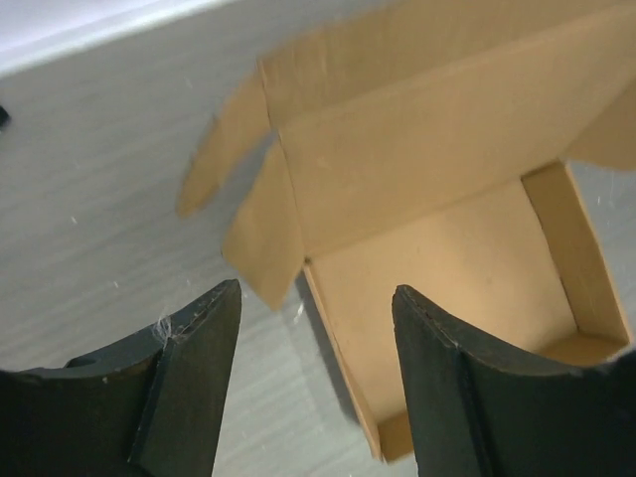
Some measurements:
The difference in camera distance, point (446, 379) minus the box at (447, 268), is -0.33 m.
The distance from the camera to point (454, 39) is 0.16 m.
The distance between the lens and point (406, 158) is 0.25 m.
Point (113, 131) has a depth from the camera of 0.38 m.
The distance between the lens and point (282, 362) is 0.38 m.
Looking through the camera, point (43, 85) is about 0.37 m away.
